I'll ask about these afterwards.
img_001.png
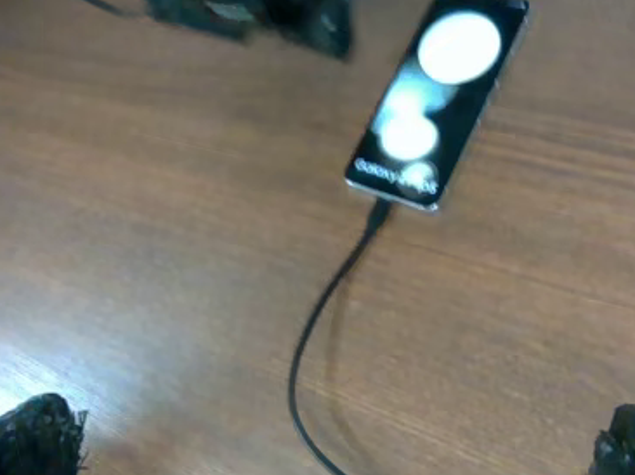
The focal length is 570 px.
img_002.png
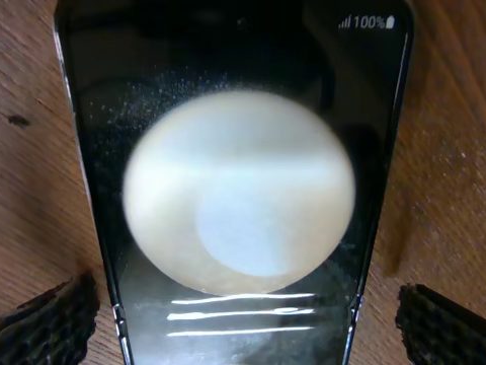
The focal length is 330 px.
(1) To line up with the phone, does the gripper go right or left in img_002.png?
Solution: left
